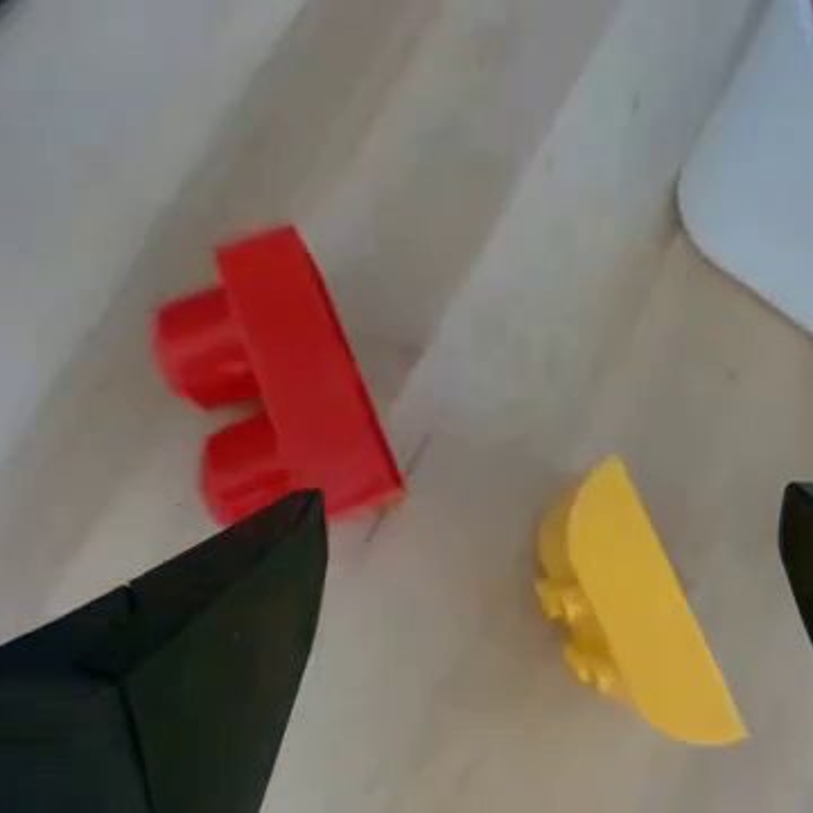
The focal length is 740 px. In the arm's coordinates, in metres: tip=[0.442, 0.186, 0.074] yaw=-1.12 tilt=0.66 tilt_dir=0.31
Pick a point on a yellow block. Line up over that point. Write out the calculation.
Yellow block: at (631, 608)
Where the gripper would land: (511, 565)
Error right in the image ≈ 0.022 m
Error up in the image ≈ -0.010 m
Image right, in the arm's axes = (cos(yaw), sin(yaw)) = (cos(-1.12), sin(-1.12)) = (0.436, -0.900)
Image up, in the arm's axes = (-sin(yaw), cos(yaw)) = (0.900, 0.436)
Move = error right × image right + error up × image up = 0.022 × (0.436, -0.900) + (-0.010) × (0.900, 0.436) = (0.001, -0.024) m
Target = tip + move = (0.442, 0.186) + (0.001, -0.024) = (0.443, 0.162) m
Distance to move = √(0.001² + (-0.024)²) = 0.024 m
Already lined up (within 0.02 m)? 0.024 ≥ 0.02, so no
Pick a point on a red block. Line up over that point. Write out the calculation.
Red block: at (269, 385)
Where the gripper would land: (511, 565)
Error right in the image ≈ -0.054 m
Error up in the image ≈ 0.033 m
Image right, in the arm's axes = (cos(yaw), sin(yaw)) = (cos(-1.12), sin(-1.12)) = (0.436, -0.900)
Image up, in the arm's axes = (-sin(yaw), cos(yaw)) = (0.900, 0.436)
Move = error right × image right + error up × image up = -0.054 × (0.436, -0.900) + 0.033 × (0.900, 0.436) = (0.006, 0.063) m
Target = tip + move = (0.442, 0.186) + (0.006, 0.063) = (0.448, 0.249) m
Distance to move = √(0.006² + 0.063²) = 0.063 m
Already lined up (within 0.02 m)? 0.063 ≥ 0.02, so no
